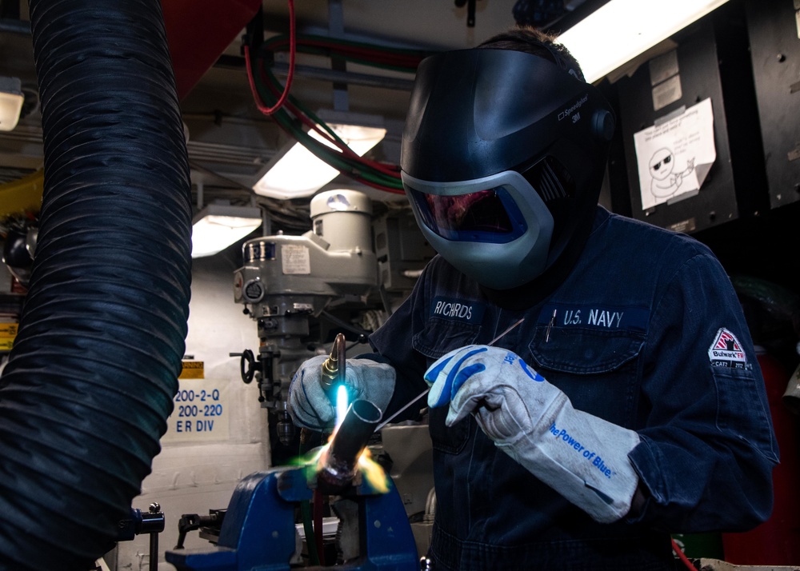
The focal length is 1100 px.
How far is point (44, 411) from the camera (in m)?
1.30
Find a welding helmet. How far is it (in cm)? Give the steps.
Pixel: (503, 161)
Edge pixels: (501, 50), (503, 288)
Size in the image = sqrt((503 - 501)^2 + (288 - 50)^2) = 238 px
Actual size ≈ 34.0 cm
Depth = focal length * actual size / size in the image = 1100 * 34.0 / 238 = 157.1 cm
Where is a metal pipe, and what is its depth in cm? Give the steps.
Pixel: (347, 446)
Edge pixels: (326, 490), (370, 401)
Size in the image = sqrt((370 - 326)^2 + (490 - 401)^2) = 99 px
Actual size ≈ 12.1 cm
Depth = focal length * actual size / size in the image = 1100 * 12.1 / 99 = 134.4 cm
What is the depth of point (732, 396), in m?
1.39
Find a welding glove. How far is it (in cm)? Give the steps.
Pixel: (538, 427)
Edge pixels: (441, 358), (633, 494)
Size in the image = sqrt((633 - 441)^2 + (494 - 358)^2) = 235 px
Actual size ≈ 28.4 cm
Depth = focal length * actual size / size in the image = 1100 * 28.4 / 235 = 132.9 cm
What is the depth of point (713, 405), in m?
1.39
